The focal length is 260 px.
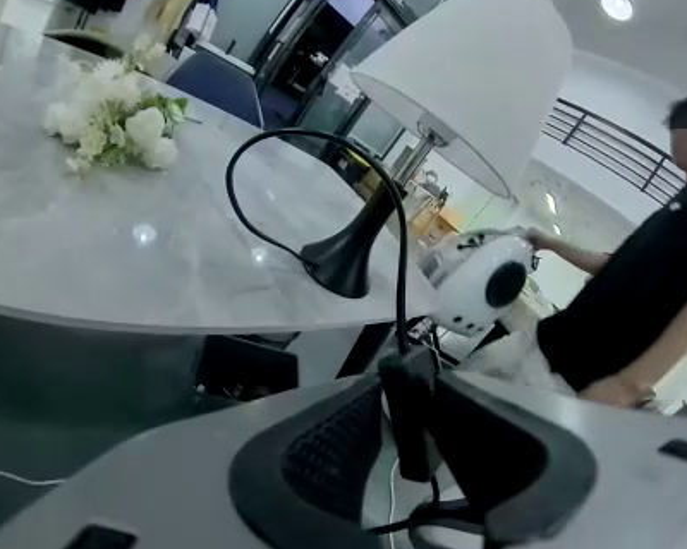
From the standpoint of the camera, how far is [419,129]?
0.811ft

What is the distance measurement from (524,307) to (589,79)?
16.568ft

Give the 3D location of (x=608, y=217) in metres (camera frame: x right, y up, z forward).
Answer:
(4.041, 0.822, 2.636)

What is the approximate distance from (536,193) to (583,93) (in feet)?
6.882

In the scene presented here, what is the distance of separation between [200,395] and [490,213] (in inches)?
227.66

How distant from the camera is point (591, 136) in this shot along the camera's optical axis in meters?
2.582

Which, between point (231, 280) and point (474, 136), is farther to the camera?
point (231, 280)

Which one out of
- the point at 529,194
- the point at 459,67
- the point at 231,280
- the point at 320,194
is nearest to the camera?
the point at 459,67

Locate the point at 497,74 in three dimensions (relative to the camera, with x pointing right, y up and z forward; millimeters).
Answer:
(114, 160, 145)

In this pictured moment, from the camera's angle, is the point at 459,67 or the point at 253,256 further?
the point at 253,256

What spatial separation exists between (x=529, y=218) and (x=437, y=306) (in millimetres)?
5340

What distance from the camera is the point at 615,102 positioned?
2.166 metres

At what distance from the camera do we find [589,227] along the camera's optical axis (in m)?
3.267

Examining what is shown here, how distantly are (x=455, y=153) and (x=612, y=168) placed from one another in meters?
4.612

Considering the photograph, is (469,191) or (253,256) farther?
(469,191)

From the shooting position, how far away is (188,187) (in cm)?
28.6

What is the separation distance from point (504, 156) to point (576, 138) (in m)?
4.890

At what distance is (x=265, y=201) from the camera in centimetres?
37.4

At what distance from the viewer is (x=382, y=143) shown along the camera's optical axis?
13.095 ft

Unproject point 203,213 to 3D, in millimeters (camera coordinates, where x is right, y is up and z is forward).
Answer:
(-152, 62, 271)

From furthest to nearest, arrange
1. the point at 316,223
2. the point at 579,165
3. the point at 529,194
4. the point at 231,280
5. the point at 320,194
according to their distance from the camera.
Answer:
1. the point at 529,194
2. the point at 579,165
3. the point at 320,194
4. the point at 316,223
5. the point at 231,280

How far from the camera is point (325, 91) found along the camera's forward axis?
120.93 inches

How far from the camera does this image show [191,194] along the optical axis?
28.1 centimetres
